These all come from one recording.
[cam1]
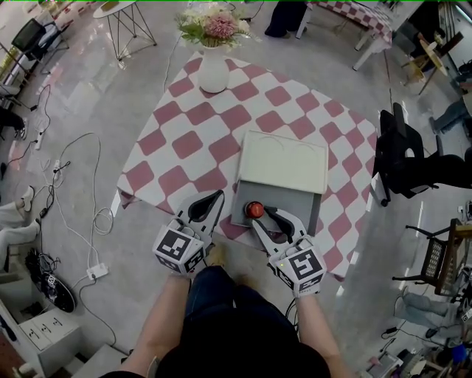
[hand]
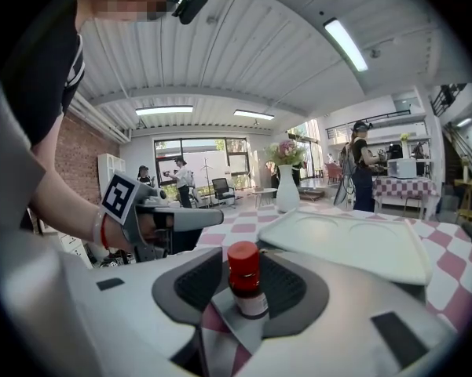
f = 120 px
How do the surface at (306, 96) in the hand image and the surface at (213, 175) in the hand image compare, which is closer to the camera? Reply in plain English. From the camera's viewpoint, the closer of the surface at (306, 96) in the hand image and the surface at (213, 175) in the hand image is the surface at (306, 96) in the hand image.
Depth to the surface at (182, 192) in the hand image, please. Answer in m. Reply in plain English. Seen from the camera, the surface at (182, 192) in the hand image lies at a depth of 2.64 m.
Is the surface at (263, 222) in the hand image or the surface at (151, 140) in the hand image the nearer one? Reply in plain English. Checking the surface at (263, 222) in the hand image against the surface at (151, 140) in the hand image, the one with less depth is the surface at (263, 222) in the hand image.
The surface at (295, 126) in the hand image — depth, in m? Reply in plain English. The distance from the camera to the surface at (295, 126) in the hand image is 3.78 m.
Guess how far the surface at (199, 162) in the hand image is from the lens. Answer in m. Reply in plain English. Relative to the camera, the surface at (199, 162) in the hand image sits at a depth of 4.17 m.
